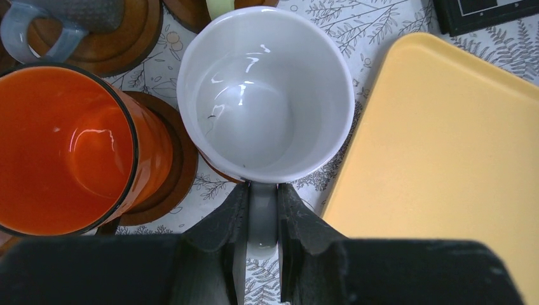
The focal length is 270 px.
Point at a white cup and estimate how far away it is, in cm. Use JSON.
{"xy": [266, 95], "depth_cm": 16.5}
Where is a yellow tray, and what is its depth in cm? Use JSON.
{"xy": [445, 152], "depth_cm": 25.6}
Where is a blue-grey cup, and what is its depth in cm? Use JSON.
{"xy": [63, 19], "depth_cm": 17.2}
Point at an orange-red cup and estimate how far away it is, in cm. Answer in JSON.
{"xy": [70, 146], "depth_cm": 20.6}
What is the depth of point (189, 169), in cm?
22.4
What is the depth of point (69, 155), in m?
0.20
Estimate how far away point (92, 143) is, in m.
0.21
